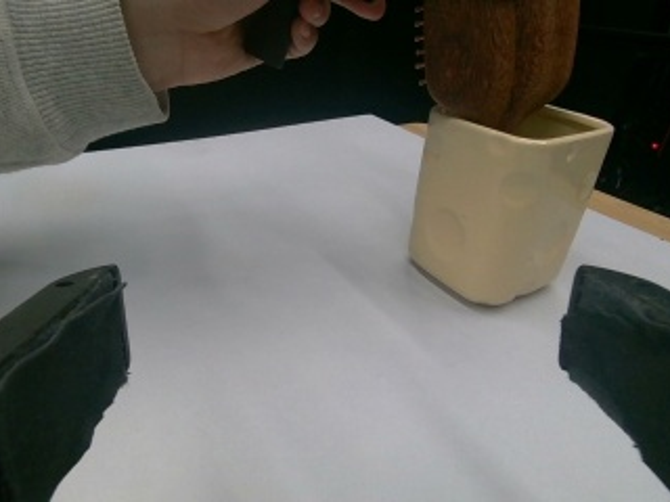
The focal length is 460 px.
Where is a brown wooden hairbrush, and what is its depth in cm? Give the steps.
Location: (499, 42)
Opposite edges: (419, 65), (570, 65)
Apparent span = 570 - 419 = 151 px
Physical span ≈ 8.0 cm
Depth = focal length · physical span / apparent span = 460 · 8.0 / 151 = 24.4 cm
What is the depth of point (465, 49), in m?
0.241
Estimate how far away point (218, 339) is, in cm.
25.7
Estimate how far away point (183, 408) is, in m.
0.217
